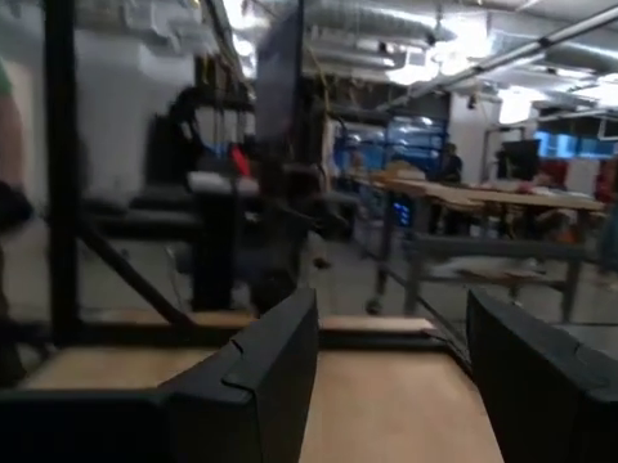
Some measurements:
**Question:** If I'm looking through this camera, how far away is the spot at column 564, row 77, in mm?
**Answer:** The spot at column 564, row 77 sits about 5593mm away.

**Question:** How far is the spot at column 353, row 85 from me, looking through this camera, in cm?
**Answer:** I'd estimate 599.3cm.

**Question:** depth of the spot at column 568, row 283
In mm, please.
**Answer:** About 3012mm.

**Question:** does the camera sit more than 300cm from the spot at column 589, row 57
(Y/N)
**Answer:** Y

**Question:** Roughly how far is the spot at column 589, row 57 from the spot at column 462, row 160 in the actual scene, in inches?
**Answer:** Approximately 80.2in.

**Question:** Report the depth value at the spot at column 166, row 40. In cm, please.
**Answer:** Its depth is about 529.6cm.

